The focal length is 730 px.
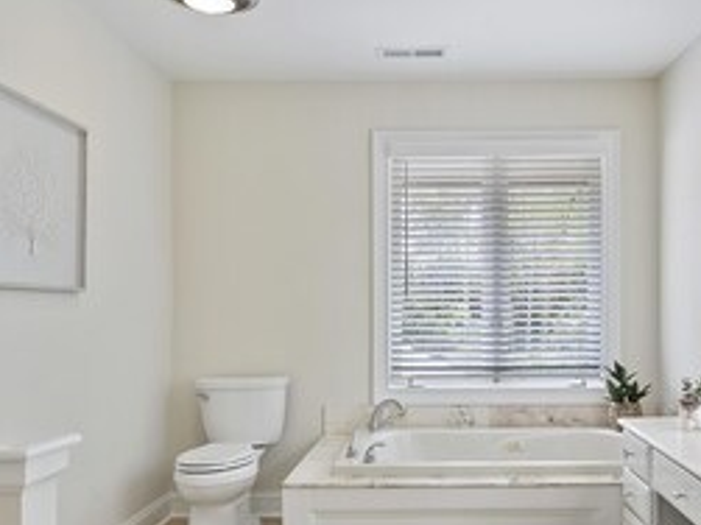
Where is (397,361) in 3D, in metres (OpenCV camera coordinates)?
(0.28, 0.56, 3.99)

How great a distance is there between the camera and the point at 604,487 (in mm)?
2765

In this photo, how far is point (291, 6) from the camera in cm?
310

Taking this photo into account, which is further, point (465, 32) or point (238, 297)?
point (238, 297)

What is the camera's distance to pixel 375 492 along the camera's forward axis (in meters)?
2.86

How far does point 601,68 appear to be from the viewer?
3704mm

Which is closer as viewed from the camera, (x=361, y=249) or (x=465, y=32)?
(x=465, y=32)

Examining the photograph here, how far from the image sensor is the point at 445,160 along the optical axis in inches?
158

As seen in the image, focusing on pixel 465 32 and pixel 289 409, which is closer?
pixel 465 32

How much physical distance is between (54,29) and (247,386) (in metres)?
1.79

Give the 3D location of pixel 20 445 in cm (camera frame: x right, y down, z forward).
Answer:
(-56, 32, 132)

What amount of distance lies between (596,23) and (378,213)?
4.82 ft

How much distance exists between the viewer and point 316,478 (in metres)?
2.97

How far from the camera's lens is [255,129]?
412cm

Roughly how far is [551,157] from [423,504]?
2.06 m

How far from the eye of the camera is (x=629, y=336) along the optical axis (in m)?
3.79

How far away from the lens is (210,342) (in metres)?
4.09

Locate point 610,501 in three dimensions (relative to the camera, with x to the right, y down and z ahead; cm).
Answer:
(105, 96, 276)

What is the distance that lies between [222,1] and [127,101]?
96 centimetres

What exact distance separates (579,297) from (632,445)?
1397 mm

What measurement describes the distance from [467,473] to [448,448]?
809 mm
